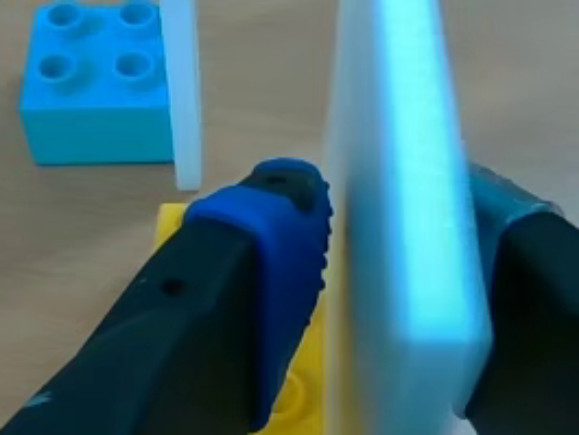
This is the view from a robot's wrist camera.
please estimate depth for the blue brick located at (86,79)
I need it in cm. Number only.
16.9
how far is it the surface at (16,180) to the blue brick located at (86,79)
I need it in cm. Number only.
3.2
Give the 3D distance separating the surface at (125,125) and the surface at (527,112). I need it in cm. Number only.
9.8
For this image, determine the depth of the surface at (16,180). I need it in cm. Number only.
18.6
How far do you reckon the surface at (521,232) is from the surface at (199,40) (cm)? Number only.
13.3
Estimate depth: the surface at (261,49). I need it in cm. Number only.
21.4
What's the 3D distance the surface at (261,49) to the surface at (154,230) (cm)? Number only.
5.9
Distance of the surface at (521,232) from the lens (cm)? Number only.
9.9
